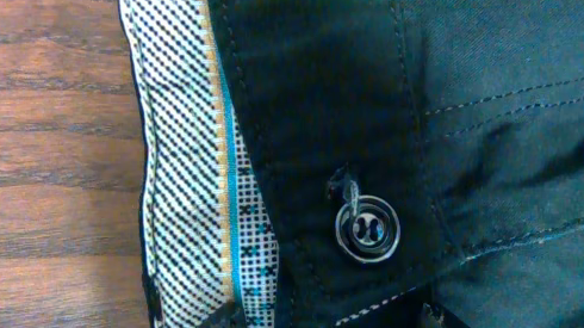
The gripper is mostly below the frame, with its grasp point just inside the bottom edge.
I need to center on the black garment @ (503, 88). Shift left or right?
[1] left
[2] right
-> 2
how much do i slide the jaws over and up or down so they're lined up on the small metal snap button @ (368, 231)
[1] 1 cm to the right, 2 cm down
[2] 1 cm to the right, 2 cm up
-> 2
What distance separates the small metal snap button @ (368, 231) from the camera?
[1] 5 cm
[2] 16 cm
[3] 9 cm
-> 3
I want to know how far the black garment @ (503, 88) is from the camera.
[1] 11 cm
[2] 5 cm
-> 1
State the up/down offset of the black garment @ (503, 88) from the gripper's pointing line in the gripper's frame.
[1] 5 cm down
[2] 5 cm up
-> 2
